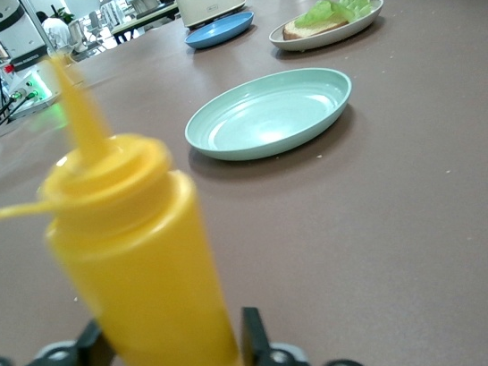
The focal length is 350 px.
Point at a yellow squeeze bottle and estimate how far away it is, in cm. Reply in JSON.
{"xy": [127, 240], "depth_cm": 8.4}
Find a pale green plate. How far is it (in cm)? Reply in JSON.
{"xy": [270, 114], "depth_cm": 42.8}
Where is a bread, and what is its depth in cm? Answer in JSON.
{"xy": [292, 32], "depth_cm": 63.6}
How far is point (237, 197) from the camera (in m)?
0.327
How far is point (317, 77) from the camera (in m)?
0.437
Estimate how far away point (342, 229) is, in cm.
24.9
